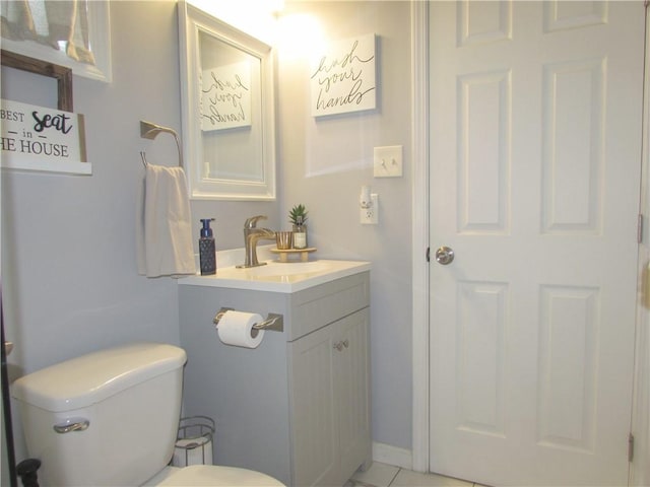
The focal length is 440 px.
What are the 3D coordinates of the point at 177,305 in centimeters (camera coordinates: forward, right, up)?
(157, -53, -23)

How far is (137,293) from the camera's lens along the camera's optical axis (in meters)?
1.45

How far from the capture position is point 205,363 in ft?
4.97

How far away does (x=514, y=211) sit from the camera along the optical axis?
168 centimetres

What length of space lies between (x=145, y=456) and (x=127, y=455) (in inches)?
2.6

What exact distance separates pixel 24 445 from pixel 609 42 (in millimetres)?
2160

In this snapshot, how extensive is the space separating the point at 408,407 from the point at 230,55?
66.1 inches

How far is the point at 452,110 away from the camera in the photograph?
5.75 ft

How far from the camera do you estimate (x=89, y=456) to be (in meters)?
1.03

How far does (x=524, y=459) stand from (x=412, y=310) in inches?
28.2

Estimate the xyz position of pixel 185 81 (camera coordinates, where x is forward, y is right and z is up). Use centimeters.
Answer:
(159, -51, 59)

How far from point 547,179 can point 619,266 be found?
0.39 metres

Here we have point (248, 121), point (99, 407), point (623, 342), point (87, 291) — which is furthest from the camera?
point (248, 121)

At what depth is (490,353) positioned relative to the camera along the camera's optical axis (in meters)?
1.75

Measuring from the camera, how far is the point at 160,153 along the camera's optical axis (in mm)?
1532

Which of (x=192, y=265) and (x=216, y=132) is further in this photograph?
(x=216, y=132)

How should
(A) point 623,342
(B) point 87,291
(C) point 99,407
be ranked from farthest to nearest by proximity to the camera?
(A) point 623,342 > (B) point 87,291 > (C) point 99,407

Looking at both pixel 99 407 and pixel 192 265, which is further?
pixel 192 265

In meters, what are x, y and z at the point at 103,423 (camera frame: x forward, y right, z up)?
(1.04, -0.53, -0.43)

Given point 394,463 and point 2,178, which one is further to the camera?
point 394,463

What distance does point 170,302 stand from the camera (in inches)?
60.9

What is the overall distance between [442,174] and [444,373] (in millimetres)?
839

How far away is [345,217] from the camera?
1973 millimetres
